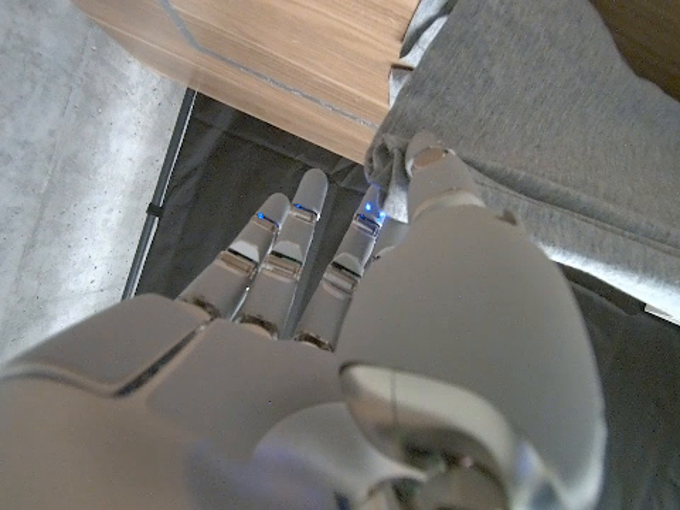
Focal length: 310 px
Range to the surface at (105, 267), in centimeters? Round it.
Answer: Approximately 74 cm.
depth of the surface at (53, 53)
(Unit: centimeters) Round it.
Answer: It's 48 cm away.
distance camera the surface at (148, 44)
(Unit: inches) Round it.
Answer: Roughly 21 in.
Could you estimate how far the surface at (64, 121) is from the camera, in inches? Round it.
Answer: Close to 21 in.
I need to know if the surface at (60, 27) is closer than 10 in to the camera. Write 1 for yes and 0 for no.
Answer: 0
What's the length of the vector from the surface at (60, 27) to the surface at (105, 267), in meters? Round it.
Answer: The distance is about 0.46 m.
